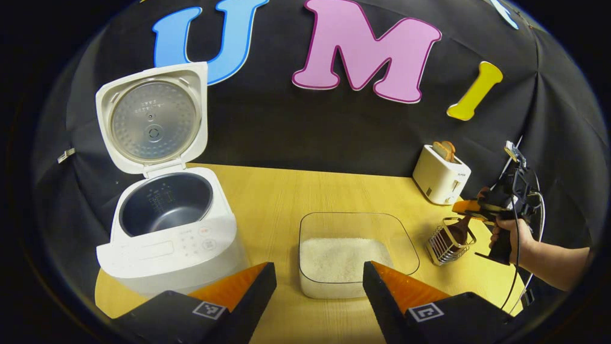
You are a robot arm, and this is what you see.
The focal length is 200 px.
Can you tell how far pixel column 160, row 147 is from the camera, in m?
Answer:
~0.325 m.
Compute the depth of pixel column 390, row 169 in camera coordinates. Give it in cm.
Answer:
~65.8 cm.
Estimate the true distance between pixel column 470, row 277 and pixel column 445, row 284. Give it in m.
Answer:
~0.093 m.
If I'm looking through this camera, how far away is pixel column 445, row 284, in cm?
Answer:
~27.5 cm.
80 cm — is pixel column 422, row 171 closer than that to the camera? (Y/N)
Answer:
Y.
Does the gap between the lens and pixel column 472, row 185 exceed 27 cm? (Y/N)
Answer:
Y.
